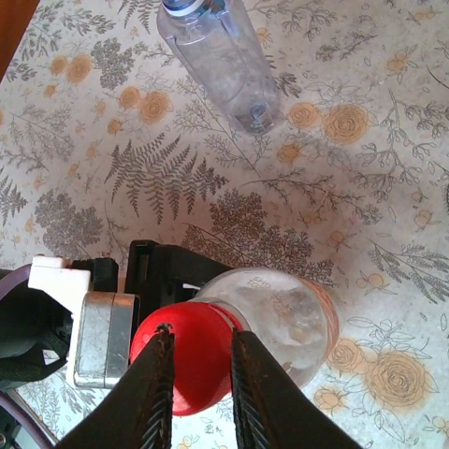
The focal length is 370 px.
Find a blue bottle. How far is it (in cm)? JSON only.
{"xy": [221, 56], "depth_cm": 24.9}
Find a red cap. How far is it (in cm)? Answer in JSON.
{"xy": [191, 370], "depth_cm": 9.9}
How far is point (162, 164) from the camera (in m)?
0.41
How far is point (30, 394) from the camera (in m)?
0.44
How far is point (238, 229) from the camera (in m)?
0.36
